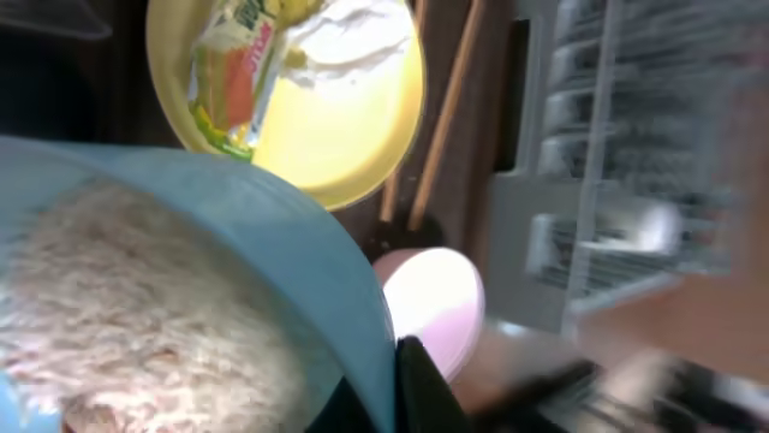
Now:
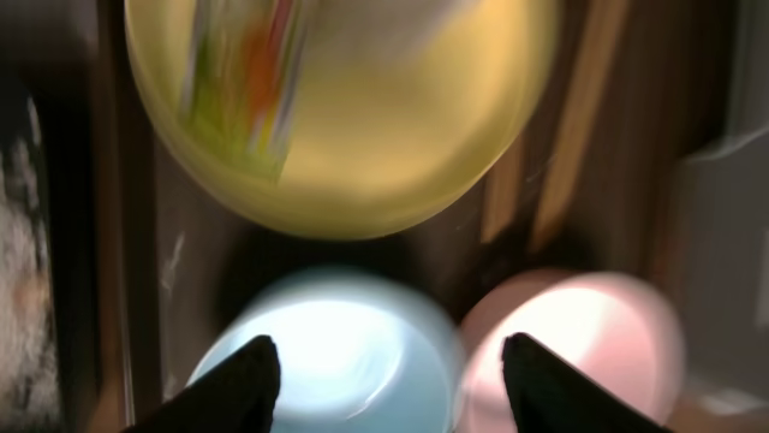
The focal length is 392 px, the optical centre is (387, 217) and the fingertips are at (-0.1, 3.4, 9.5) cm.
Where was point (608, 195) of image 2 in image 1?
[453, 193]
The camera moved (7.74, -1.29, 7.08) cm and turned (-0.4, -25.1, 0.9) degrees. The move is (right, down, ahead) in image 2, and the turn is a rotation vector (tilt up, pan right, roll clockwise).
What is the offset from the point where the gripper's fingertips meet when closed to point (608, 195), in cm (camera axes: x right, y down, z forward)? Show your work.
Match in image 1: (453, 193)
Lens distortion: small
Corrected for the turn = (453, 193) rotated by (0.4, 25.1, -0.9) degrees = (658, 182)
Disparity in x = 658 - 608 = 50 px
Pixels from centre = 658 - 387 = 271 px
Depth = (focal length * move right - pixels from centre * move ahead) / disparity = (392 * 7.74 - 271 * 7.08) / 50 = (3034.08 - 1918.68) / 50 = 1115.4 / 50 = 22.3 cm
Right of the camera = (x - centre x) * depth / focal length = (608 - 387) * 22.3 / 392 = 12.6 cm
Down from the camera = (y - centre y) * depth / focal length = (195 - 217) * 22.3 / 392 = -1.3 cm
From the fingertips = (right, down, depth) - fingertips = (12.6, -1.3, 22.3) - (-0.1, 3.4, 9.5) = (12.7, -4.7, 12.8) cm
Between the fingers? no
